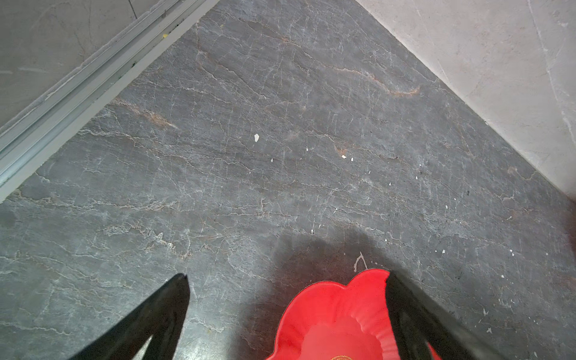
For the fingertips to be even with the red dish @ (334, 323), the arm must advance 75 millimetres.
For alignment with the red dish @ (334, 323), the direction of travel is right.
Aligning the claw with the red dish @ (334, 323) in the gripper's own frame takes 57 millimetres to the right and 168 millimetres down.
